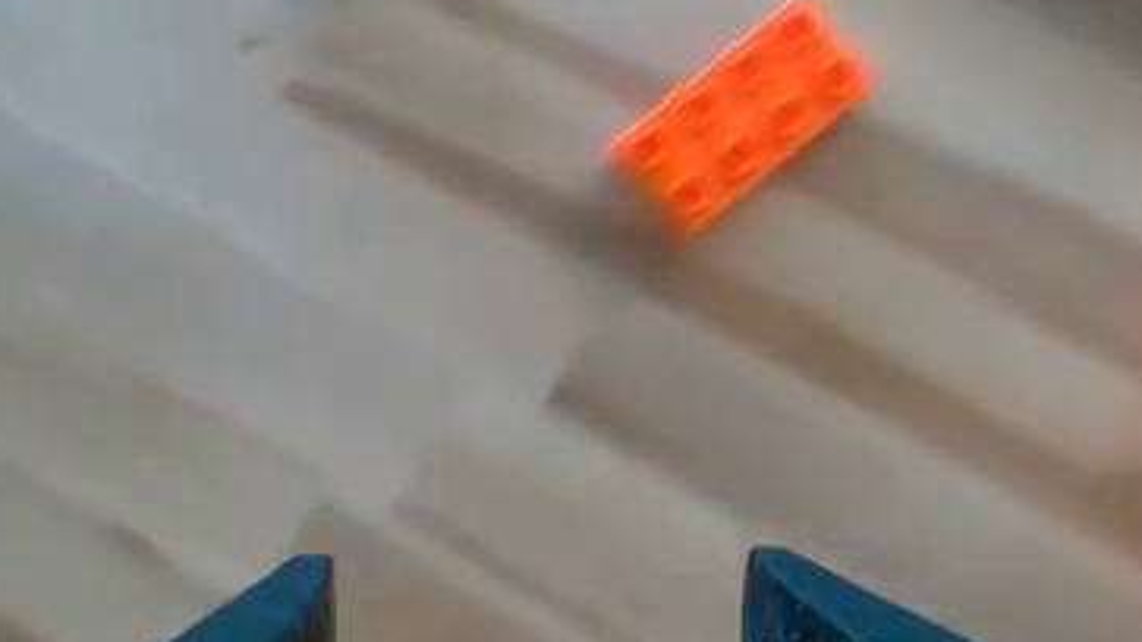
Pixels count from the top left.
- Find the true width of the orange block at x=766, y=99. I need it in mm. Tell me briefly.
- Around 33 millimeters, I'd say.
- From the image, estimate how long the orange block at x=766, y=99 really is. I need it in mm. Tell me briefly.
- 64 millimeters, roughly.
